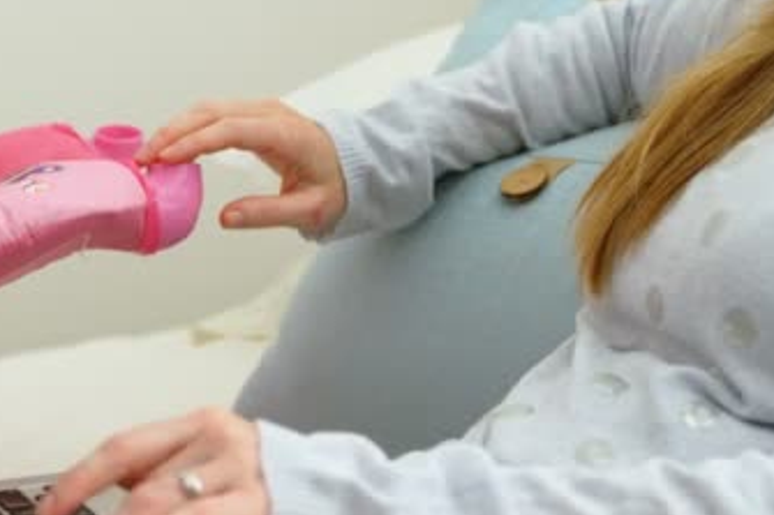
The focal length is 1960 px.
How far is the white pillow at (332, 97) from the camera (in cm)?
154.0
